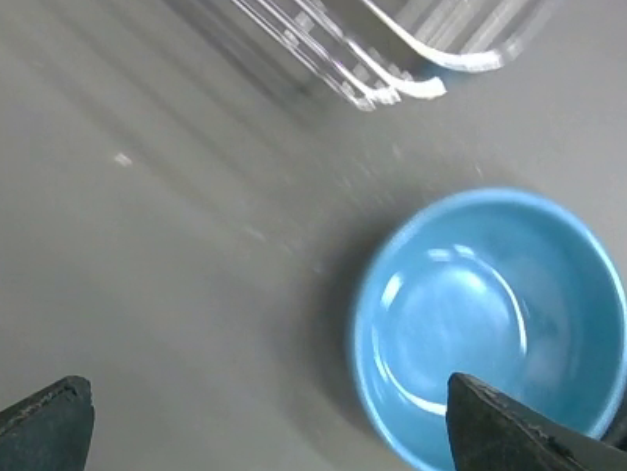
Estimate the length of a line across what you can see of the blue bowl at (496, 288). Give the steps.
True size ≈ 11.4 cm
Opposite edges: (353, 373), (621, 285)
Size in pixels = √((621 - 353)² + (373 - 285)²) = 282 px
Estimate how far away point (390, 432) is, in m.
0.232
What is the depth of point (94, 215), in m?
0.249
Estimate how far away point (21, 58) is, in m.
0.243
